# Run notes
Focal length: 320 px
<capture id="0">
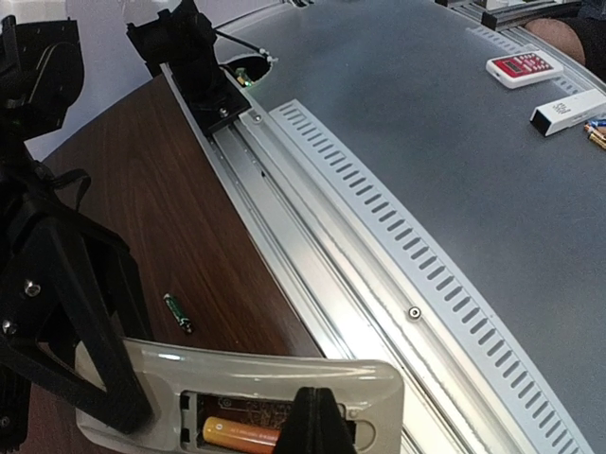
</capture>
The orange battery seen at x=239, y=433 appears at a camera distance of 3.6 in.
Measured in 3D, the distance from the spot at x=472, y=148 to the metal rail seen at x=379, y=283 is 7.0 in.
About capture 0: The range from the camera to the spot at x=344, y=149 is 12.5 in.
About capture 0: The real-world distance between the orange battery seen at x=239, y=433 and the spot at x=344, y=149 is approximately 11.0 in.
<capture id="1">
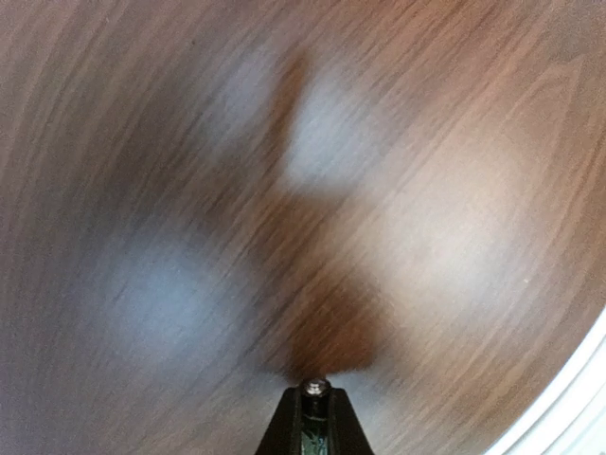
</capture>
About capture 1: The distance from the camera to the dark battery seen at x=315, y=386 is 3.5 in.
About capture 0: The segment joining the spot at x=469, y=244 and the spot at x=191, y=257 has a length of 9.9 in.
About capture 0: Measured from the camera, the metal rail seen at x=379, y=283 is 9.8 in away.
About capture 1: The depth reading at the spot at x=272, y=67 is 3.5 in.
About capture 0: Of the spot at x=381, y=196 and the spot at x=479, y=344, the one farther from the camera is the spot at x=381, y=196.
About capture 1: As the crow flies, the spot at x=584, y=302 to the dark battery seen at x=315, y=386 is 4.6 in.
